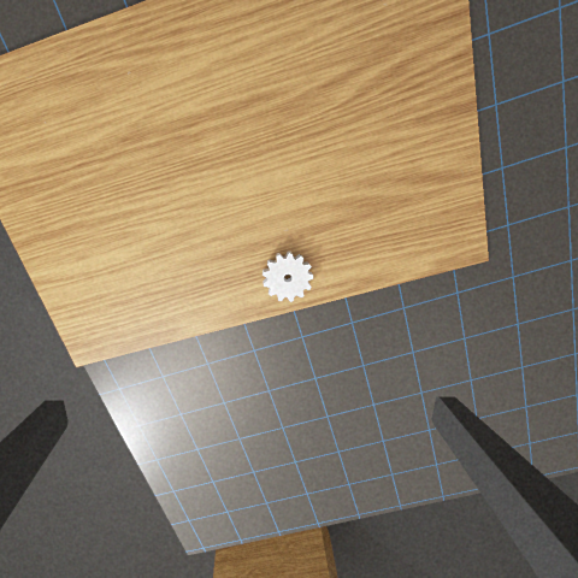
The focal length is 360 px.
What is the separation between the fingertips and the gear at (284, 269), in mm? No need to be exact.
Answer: 253 mm, roughly.
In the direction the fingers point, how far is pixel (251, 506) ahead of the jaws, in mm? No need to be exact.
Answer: 261 mm in the pointing direction.
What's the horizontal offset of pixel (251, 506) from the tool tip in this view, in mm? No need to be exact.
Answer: 5 mm to the right, approximately.
